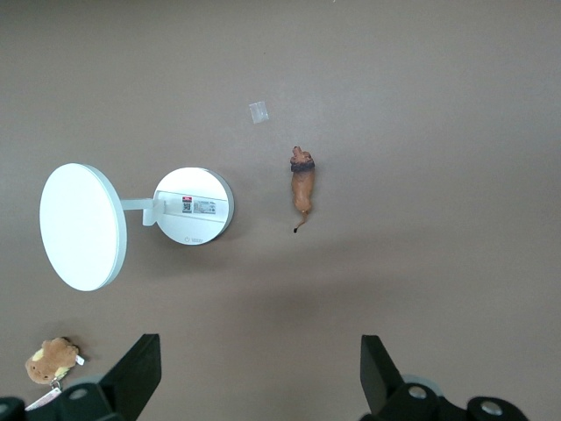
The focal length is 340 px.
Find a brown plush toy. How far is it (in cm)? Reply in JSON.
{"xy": [53, 360], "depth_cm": 56.6}
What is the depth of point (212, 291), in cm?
56.0
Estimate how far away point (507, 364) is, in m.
0.538
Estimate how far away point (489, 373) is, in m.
0.541
